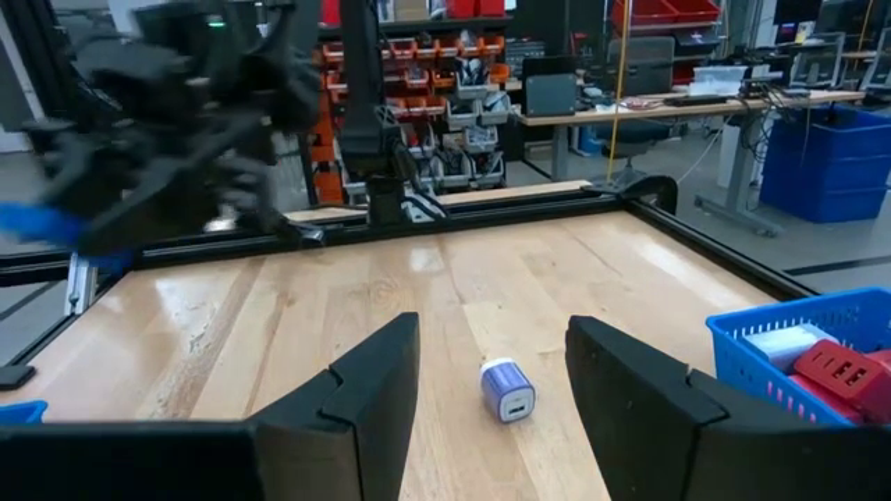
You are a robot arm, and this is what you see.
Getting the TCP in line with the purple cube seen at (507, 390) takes 3 centimeters to the right and 14 centimeters down.
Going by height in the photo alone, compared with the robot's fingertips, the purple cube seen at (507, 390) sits lower.
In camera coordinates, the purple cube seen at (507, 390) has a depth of 31 centimeters.
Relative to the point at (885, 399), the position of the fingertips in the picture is higher.
